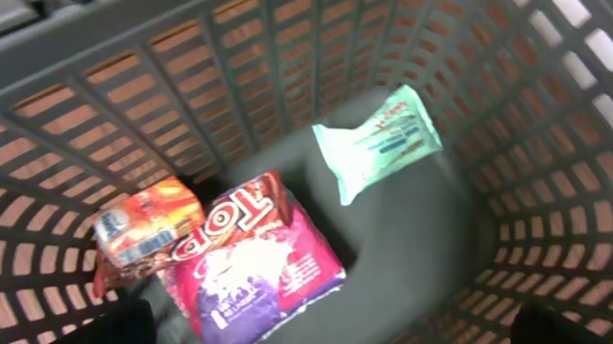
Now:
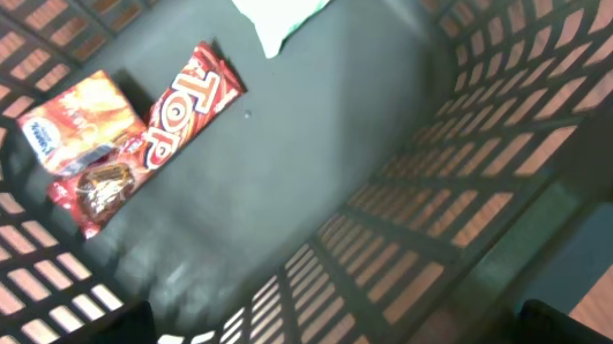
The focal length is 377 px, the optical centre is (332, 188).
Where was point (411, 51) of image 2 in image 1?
[460, 218]
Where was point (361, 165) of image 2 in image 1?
[403, 312]
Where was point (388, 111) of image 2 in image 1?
[433, 267]
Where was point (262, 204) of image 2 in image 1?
[312, 331]
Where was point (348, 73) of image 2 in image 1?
[404, 228]
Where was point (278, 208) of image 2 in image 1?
[325, 337]
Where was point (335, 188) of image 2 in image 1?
[376, 328]
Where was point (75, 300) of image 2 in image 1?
out of view
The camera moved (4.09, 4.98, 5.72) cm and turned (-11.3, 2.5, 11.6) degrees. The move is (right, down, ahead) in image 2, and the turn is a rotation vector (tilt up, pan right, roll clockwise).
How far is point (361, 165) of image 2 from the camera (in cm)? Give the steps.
In image 1: (403, 312)
Lens distortion: small
Without the rotation = (403, 312) rotated by (11.3, -2.5, -11.6) degrees = (399, 219)
Shift in y = 219 - 165 = 54 px
Pixels from centre = 219 - 188 = 31 px
Depth = (focal length * move down - pixels from centre * move ahead) / shift = (377 * 4.98 - 31 * 5.72) / 54 = (1877.46 - 177.32) / 54 = 1700.14 / 54 = 31.5 cm
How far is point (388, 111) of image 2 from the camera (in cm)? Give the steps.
In image 1: (433, 267)
Lens distortion: small
Without the rotation = (433, 267) rotated by (11.3, -2.5, -11.6) degrees = (420, 172)
Shift in y = 172 - 111 = 61 px
Pixels from centre = 172 - 188 = -16 px
Depth = (focal length * move down - pixels from centre * move ahead) / shift = (377 * 4.98 - (-16) * 5.72) / 61 = (1877.46 - (-91.52)) / 61 = 1968.98 / 61 = 32.3 cm
